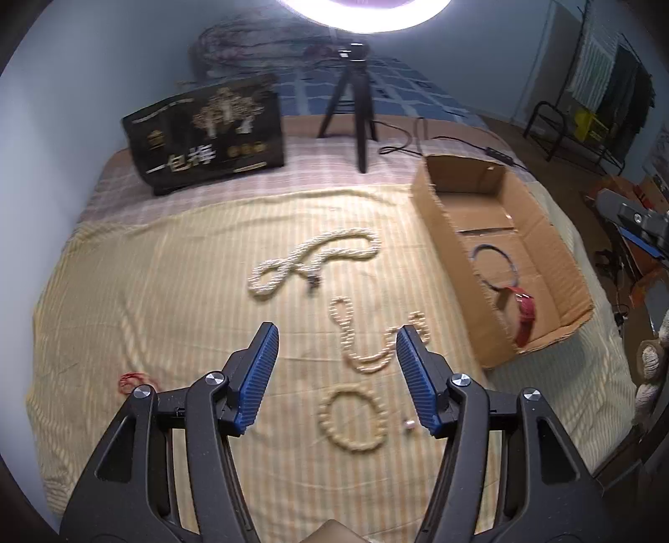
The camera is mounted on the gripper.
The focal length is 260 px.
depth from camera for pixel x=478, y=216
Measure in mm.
326
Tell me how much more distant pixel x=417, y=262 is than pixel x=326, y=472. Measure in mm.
120
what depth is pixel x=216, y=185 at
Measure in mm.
347
